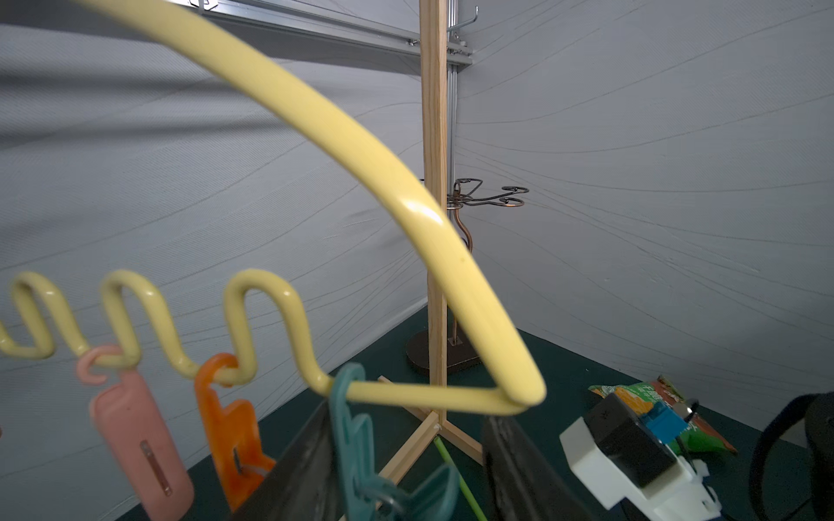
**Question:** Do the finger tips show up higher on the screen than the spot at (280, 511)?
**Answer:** Yes.

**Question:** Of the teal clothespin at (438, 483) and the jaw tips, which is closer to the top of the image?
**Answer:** The jaw tips are closer to the top edge than the teal clothespin at (438, 483).

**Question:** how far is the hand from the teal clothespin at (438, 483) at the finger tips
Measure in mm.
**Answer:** 19 mm in a straight line.

